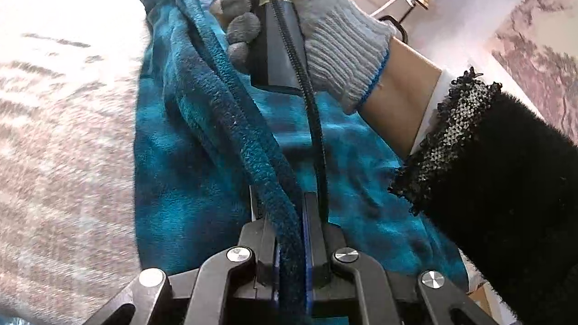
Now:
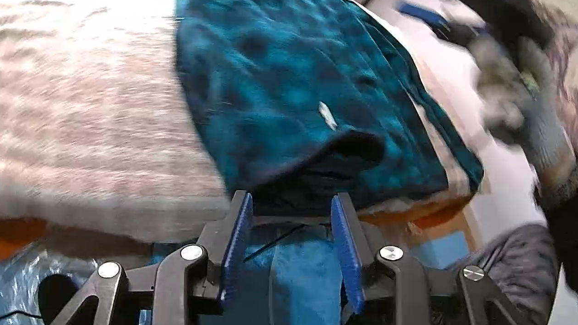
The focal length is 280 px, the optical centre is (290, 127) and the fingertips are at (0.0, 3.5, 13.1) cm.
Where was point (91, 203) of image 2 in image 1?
out of view
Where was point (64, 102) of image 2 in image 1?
[39, 204]
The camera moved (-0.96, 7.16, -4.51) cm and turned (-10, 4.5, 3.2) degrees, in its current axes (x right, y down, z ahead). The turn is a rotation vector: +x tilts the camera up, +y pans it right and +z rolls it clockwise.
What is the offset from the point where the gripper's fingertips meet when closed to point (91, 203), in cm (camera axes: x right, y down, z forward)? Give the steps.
In image 1: out of view, so can't triangulate
Depth by eye ≈ 16.7 cm
Right of the camera ≈ -15.0 cm
Down from the camera ≈ 5.8 cm
From the fingertips = (right, down, depth) - fingertips = (-15.0, 5.8, 16.7) - (0.0, 3.5, 13.1) = (-15.0, 2.3, 3.6) cm
Between the fingers? no
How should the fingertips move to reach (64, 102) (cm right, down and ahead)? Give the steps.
In image 1: (39, 204)
Lens distortion: too large to triangulate
Depth by eye ≈ 19.0 cm
Right of the camera ≈ -20.2 cm
Down from the camera ≈ -2.3 cm
From the fingertips = (right, down, depth) - fingertips = (-20.2, -2.3, 19.0) - (0.0, 3.5, 13.1) = (-20.2, -5.8, 5.9) cm
Between the fingers? no
